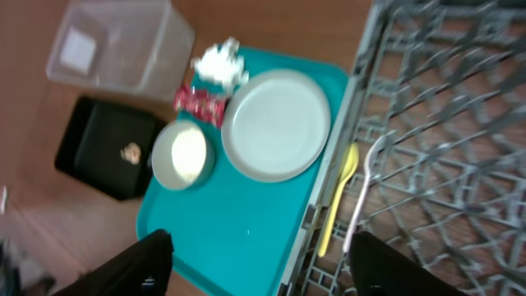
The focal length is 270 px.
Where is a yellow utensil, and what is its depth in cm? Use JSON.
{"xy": [348, 168], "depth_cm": 35.7}
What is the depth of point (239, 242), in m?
0.44
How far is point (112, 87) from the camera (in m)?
0.50
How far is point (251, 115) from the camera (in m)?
0.47
